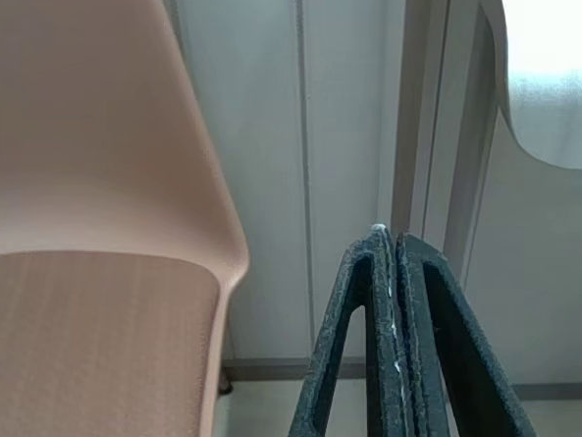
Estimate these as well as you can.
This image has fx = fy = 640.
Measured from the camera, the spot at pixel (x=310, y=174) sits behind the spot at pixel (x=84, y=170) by 226 millimeters.
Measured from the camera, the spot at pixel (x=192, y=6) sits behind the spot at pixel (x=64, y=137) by 104 millimeters.
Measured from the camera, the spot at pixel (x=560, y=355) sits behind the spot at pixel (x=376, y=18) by 283 millimeters.
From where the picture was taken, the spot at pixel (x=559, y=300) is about 857 millimeters away.
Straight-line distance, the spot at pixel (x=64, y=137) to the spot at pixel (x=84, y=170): 34 millimeters.
